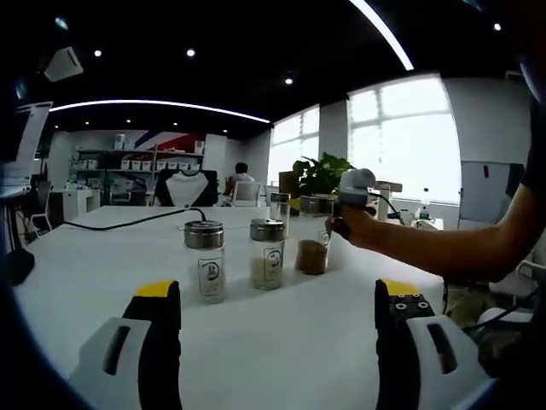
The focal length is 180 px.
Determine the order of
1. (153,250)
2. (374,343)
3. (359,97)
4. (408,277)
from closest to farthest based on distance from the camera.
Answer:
(374,343) → (408,277) → (153,250) → (359,97)

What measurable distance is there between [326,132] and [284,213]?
287.7cm

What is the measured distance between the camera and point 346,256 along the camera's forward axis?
0.356 metres

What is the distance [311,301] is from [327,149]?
302.2 centimetres

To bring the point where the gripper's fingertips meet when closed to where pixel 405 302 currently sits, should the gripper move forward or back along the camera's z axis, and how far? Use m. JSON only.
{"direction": "back", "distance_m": 0.054}

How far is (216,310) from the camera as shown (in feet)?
0.513

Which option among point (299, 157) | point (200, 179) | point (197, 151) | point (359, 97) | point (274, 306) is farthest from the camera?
point (197, 151)

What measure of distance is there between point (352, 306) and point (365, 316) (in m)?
0.024

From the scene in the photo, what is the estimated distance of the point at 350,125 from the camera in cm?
252.5

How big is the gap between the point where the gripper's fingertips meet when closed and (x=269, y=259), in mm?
88

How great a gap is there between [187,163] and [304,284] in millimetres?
5089

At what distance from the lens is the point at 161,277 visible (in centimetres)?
19.6

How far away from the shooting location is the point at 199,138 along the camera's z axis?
15.461 feet

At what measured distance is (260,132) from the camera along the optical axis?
15.744 ft

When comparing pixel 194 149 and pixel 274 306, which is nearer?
pixel 274 306

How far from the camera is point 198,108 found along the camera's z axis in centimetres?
384.4

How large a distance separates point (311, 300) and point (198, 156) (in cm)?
519.9

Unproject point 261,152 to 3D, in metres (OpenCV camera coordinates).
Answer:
(-0.480, -1.411, 4.715)

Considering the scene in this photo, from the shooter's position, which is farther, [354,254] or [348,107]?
[348,107]

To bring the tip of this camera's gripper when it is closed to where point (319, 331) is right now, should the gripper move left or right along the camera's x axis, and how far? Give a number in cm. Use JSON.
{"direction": "right", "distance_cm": 4.0}

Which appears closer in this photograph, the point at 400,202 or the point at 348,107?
the point at 400,202

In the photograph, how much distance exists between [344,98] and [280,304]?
10.566 ft

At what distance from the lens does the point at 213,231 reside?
0.555 feet

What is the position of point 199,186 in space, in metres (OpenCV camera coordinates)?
(-0.548, -0.122, 1.140)

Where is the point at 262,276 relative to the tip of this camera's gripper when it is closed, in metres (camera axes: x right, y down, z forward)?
(-0.019, 0.039, 0.087)

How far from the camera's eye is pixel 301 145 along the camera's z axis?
3.534 metres

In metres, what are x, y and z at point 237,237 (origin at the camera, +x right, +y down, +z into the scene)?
(-0.111, 0.086, 0.464)
